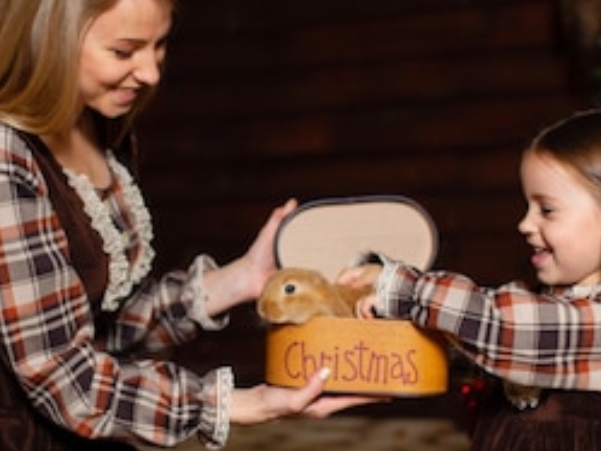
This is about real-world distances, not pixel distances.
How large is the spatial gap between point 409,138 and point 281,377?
3615 mm

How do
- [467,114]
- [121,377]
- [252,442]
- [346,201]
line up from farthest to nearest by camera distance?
1. [467,114]
2. [252,442]
3. [346,201]
4. [121,377]

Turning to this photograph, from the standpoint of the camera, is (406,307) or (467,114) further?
(467,114)

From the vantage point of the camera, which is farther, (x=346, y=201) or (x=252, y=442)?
(x=252, y=442)

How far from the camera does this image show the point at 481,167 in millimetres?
5750

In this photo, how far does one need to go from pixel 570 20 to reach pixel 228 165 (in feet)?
5.91

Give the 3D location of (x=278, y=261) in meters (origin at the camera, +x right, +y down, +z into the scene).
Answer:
(-0.04, 0.06, 2.70)

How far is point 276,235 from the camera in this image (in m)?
2.70

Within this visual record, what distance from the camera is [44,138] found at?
237cm

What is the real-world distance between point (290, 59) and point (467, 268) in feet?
3.98

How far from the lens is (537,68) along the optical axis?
18.5 ft

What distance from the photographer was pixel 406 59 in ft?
19.5

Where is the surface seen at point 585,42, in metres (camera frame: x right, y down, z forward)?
(0.98, -0.63, 5.20)

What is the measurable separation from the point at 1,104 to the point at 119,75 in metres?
0.19

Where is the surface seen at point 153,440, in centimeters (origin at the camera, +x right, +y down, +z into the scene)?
(-22, 32, 228)

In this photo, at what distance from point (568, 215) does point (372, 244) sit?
38 centimetres

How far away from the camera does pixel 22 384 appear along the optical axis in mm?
2278

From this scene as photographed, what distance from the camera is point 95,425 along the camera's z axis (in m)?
2.25

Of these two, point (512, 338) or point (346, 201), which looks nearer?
point (512, 338)

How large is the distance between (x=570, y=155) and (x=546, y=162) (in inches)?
1.6

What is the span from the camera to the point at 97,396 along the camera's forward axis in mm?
2249

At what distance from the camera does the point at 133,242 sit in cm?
265

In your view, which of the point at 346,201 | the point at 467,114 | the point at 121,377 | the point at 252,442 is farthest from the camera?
the point at 467,114
